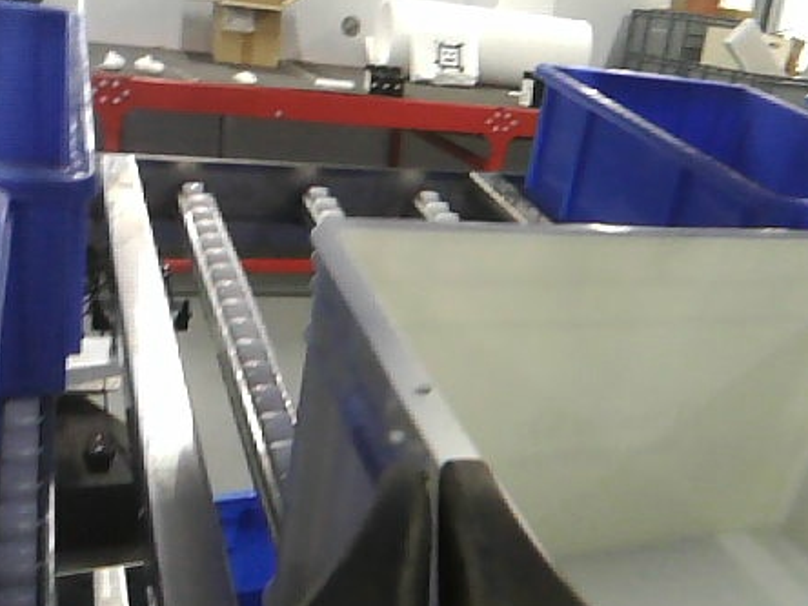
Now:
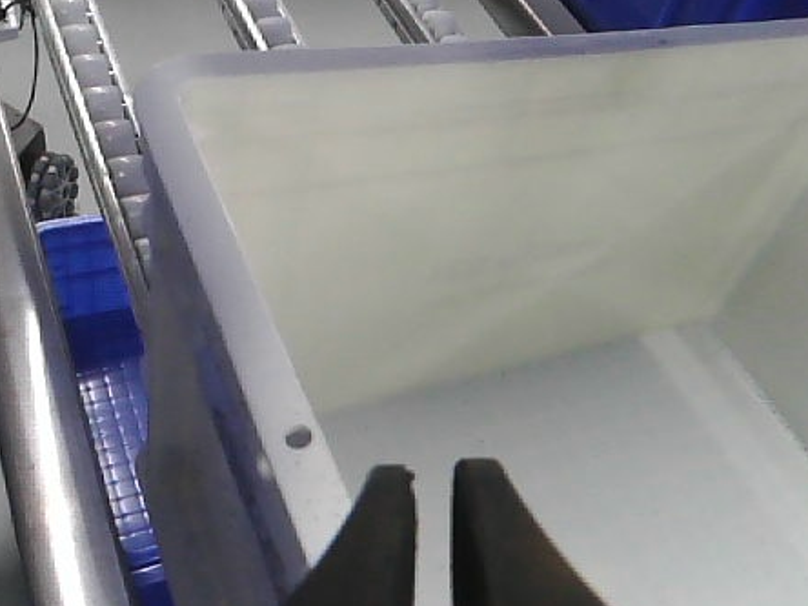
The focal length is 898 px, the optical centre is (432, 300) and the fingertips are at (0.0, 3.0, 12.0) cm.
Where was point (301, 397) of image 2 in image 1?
[424, 373]
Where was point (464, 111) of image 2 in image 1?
[538, 273]
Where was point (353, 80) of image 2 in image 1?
[455, 241]
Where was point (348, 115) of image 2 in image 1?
[451, 268]
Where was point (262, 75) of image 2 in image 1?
[393, 231]
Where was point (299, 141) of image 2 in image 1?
[416, 285]
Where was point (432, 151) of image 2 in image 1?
[514, 306]
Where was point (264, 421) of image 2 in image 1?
[399, 383]
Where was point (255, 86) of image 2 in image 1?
[388, 238]
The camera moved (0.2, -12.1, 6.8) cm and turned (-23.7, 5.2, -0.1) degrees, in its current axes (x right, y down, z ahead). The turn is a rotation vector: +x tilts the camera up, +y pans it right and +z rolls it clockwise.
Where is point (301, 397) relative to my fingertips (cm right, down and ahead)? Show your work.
Match in image 1: (424, 373)
Lens distortion: small
Without the rotation = (424, 373) rotated by (23.7, -5.2, 0.1) degrees = (339, -11)
Shift in y = -11 - 397 = -408 px
Pixels from centre = -11 - 300 = -311 px
Depth = (focal length * move down - pixels from centre * move ahead) / shift = (898 * (-12.1) - (-311) * 6.8) / (-408) = (-10865.8 - (-2114.8)) / (-408) = -8751 / (-408) = 21.4 cm
Right of the camera = (x - centre x) * depth / focal length = (301 - 432) * 21.4 / 898 = -3.1 cm
Down from the camera = (y - centre y) * depth / focal length = (397 - 300) * 21.4 / 898 = 2.3 cm
Offset = (right, down, depth) - fingertips = (-3.1, 2.3, 21.4) - (0.0, 3.0, 12.0) = (-3.1, -0.7, 9.4) cm
Would the fingertips close on that exact spot? no
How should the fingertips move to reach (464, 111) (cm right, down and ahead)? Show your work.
Match in image 1: (538, 273)
Lens distortion: small
Without the rotation = (538, 273) rotated by (23.7, -5.2, 0.1) degrees = (462, -125)
Shift in y = -125 - 111 = -236 px
Pixels from centre = -125 - 300 = -425 px
Depth = (focal length * move down - pixels from centre * move ahead) / shift = (898 * (-12.1) - (-425) * 6.8) / (-236) = (-10865.8 - (-2890)) / (-236) = -7975.8 / (-236) = 33.8 cm
Right of the camera = (x - centre x) * depth / focal length = (464 - 432) * 33.8 / 898 = 1.2 cm
Down from the camera = (y - centre y) * depth / focal length = (111 - 300) * 33.8 / 898 = -7.1 cm
Offset = (right, down, depth) - fingertips = (1.2, -7.1, 33.8) - (0.0, 3.0, 12.0) = (1.2, -10.1, 21.8) cm
Would the fingertips close on that exact spot? no
